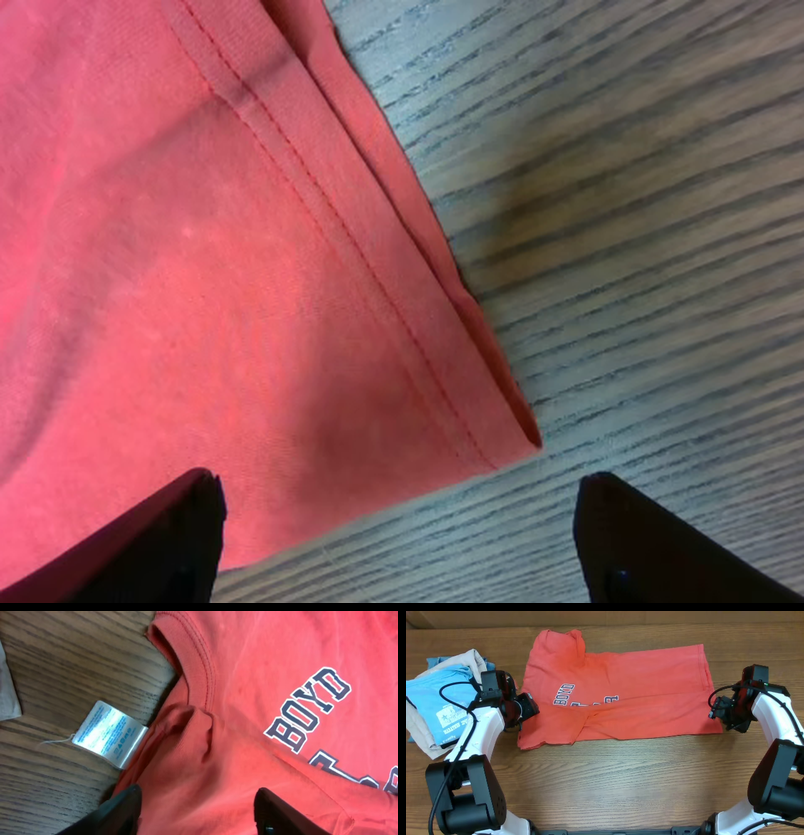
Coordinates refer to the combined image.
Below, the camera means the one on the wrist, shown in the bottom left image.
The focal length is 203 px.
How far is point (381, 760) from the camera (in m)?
0.22
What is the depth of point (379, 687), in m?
0.21
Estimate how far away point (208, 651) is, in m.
0.13
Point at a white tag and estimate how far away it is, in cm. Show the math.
Location: (109, 732)
Edges: (84, 720), (135, 749)
Apparent size = √((135 - 84)² + (749 - 720)²) = 59 px
Real size ≈ 3.7 cm
Depth = focal length × real size / apparent size = 203 × 3.7 / 59 = 12.7 cm
